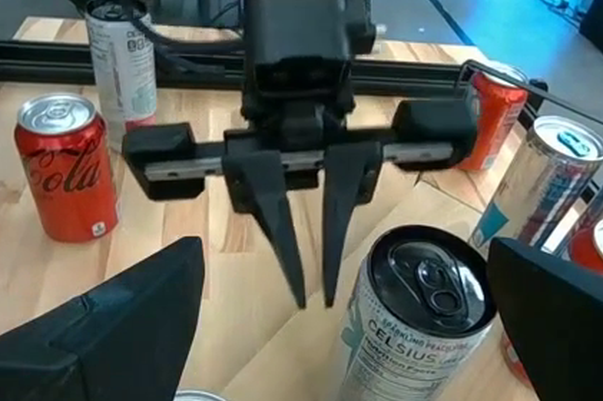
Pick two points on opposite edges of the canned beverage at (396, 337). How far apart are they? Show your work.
Physical size ≈ 4.9 cm
Opposite edges: (348, 325), (467, 356)
Apparent size = sqrt((467 - 348)^2 + (356 - 325)^2) = 123 px
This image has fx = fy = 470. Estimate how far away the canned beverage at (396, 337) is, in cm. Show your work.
Depth = focal length * physical size / apparent size = 470 * 4.9 / 123 = 18.7 cm
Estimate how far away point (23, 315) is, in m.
0.355
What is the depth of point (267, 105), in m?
0.241
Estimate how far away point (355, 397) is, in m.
0.215
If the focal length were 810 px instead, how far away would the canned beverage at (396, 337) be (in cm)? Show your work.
Depth = focal length * physical size / apparent size = 810 * 4.9 / 123 = 32.3 cm
